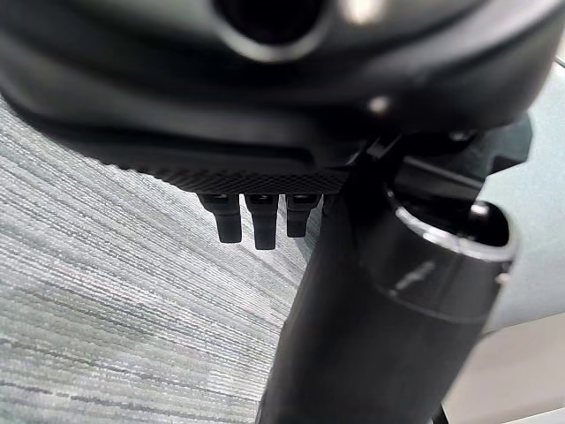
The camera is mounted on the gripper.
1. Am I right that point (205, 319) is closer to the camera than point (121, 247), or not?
No.
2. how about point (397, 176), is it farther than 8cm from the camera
No.
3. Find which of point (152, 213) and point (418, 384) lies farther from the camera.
Point (152, 213).
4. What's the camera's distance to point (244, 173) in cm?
7.0cm.
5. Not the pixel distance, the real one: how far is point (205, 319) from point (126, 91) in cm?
28.5cm.
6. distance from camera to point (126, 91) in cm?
4.7cm.
